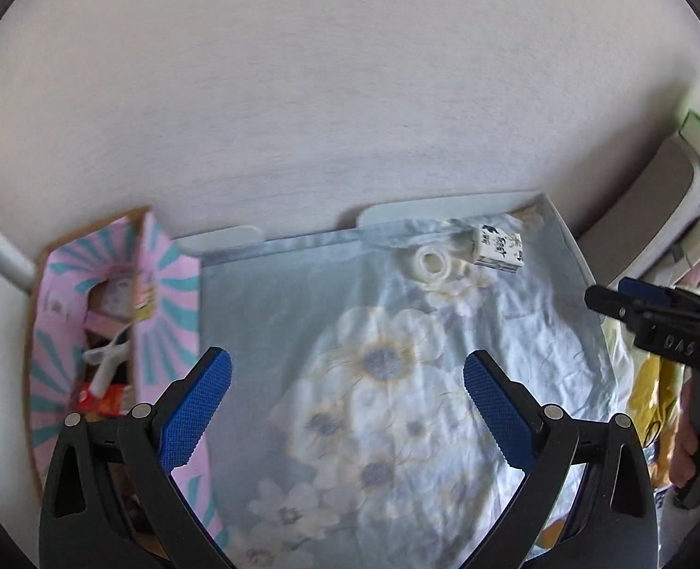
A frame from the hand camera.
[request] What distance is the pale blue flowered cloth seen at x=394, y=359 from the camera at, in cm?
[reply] Close to 26.6 centimetres.
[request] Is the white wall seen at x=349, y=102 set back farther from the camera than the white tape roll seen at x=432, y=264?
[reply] no
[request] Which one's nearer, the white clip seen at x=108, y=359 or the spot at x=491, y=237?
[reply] The white clip seen at x=108, y=359 is nearer.
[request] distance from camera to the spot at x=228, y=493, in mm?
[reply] Roughly 197 millimetres.
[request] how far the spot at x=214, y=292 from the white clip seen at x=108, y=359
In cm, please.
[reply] About 14.6 centimetres, straight-line.
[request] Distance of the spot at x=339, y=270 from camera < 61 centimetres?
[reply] yes
